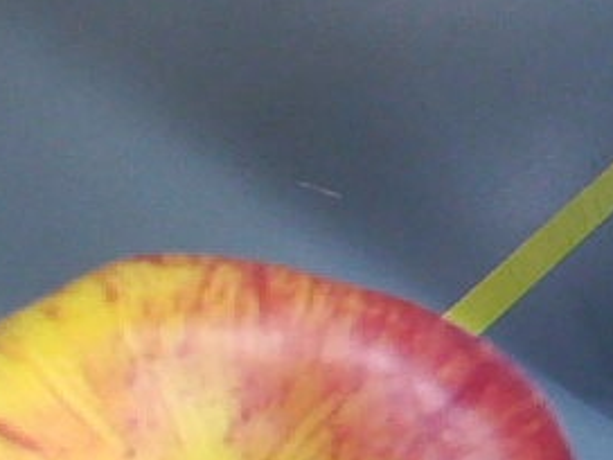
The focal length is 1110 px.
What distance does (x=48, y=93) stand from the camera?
183.4 cm

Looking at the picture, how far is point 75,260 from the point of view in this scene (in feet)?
5.123

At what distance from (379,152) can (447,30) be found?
0.312 m

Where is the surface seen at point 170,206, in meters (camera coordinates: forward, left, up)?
(1.628, 0.198, 0.035)

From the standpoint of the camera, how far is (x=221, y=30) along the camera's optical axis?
75.61 inches

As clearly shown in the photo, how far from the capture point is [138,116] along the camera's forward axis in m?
1.776

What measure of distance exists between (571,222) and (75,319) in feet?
4.936

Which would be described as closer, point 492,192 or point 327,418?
point 327,418

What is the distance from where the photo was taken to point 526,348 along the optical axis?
1.408 m

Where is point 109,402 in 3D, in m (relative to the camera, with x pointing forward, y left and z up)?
(0.091, 0.016, -0.014)

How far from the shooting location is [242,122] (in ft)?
5.736

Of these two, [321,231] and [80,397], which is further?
[321,231]

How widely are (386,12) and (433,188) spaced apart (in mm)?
435

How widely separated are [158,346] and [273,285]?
0.012 m

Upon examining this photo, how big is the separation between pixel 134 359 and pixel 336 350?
0.057ft

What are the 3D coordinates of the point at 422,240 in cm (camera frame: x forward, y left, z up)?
(154.8, -15.9, -1.4)

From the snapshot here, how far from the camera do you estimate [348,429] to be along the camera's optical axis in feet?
0.303

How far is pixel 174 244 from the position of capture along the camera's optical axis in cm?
155.5

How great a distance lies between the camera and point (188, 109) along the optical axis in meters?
1.780

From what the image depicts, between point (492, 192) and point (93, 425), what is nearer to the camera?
point (93, 425)
